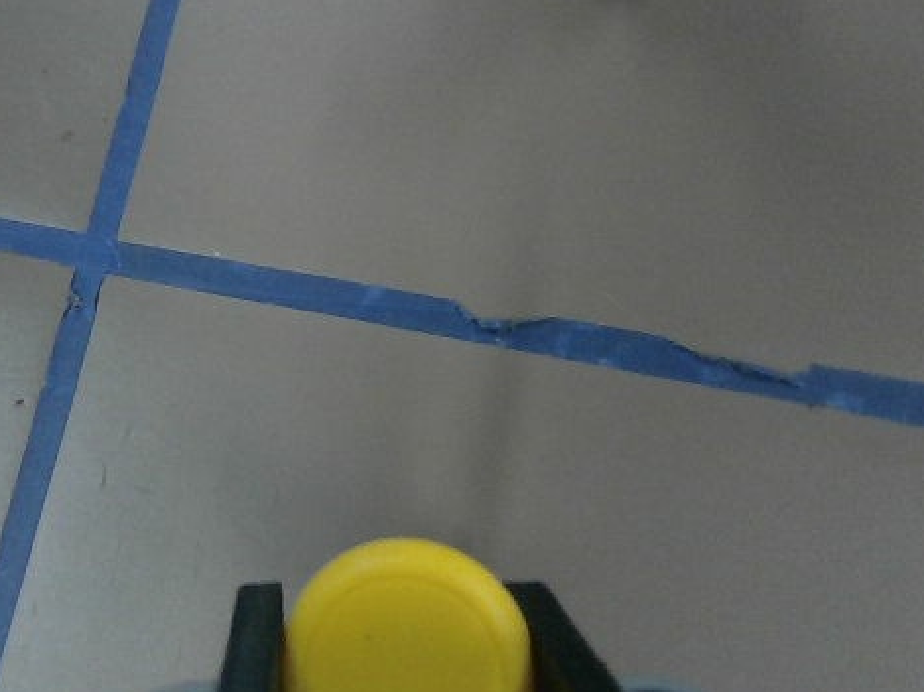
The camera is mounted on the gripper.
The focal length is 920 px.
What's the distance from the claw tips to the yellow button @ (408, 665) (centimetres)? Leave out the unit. 1.9
